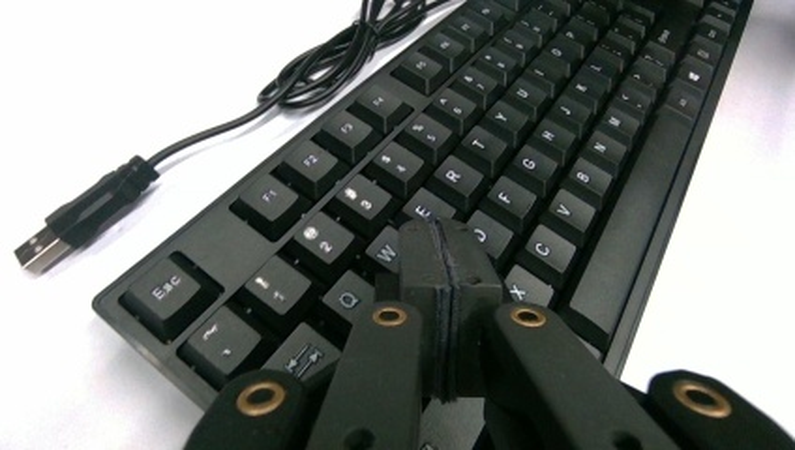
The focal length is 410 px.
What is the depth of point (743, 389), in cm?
13.3
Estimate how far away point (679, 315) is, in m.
0.14
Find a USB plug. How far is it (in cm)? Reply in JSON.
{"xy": [83, 218], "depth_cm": 12.7}
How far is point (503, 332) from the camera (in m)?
0.07
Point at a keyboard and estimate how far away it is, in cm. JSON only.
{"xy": [522, 130], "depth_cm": 15.8}
